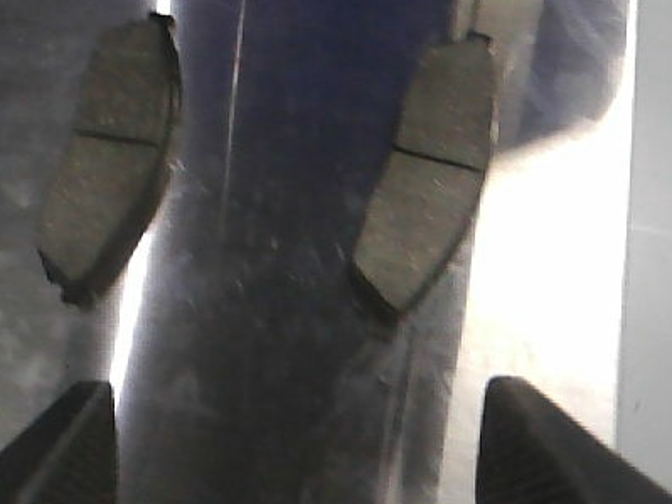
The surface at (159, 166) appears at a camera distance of 0.292 metres.
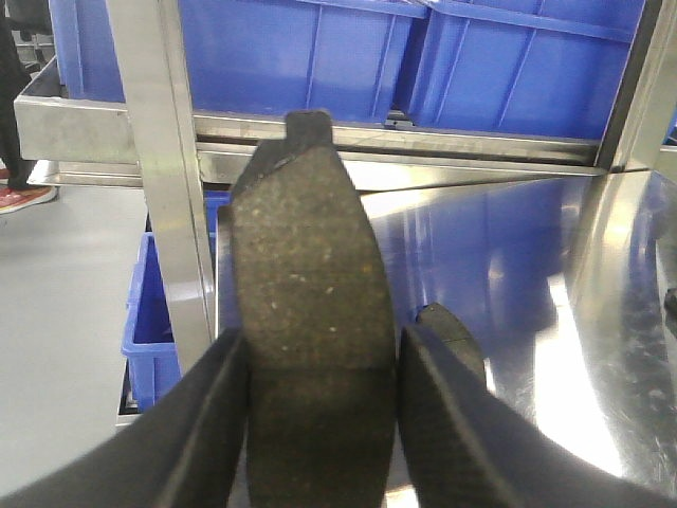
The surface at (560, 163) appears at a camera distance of 0.767 metres.
